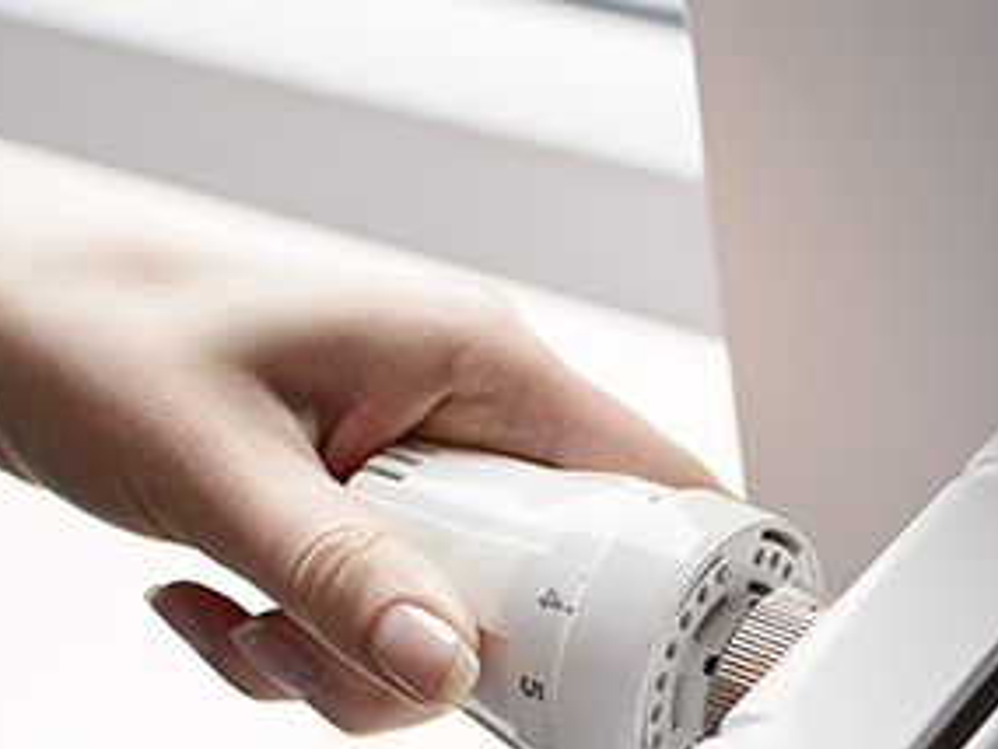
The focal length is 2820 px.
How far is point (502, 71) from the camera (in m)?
0.549
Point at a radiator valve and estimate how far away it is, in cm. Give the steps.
Location: (600, 603)
Endpoints: (355, 477), (754, 680)
Size in pixels = √((754 − 355)² + (680 − 477)²) = 448 px
True size ≈ 6.3 cm
Distance = focal length × true size ÷ size in pixels = 2820 × 6.3 ÷ 448 = 39.7 cm
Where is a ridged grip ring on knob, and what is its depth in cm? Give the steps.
Location: (761, 645)
Endpoints: (705, 736), (807, 589)
Size in pixels = √((807 − 705)² + (736 − 589)²) = 179 px
True size ≈ 2.5 cm
Distance = focal length × true size ÷ size in pixels = 2820 × 2.5 ÷ 179 = 39.4 cm
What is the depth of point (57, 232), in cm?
48.1
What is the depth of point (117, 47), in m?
0.576
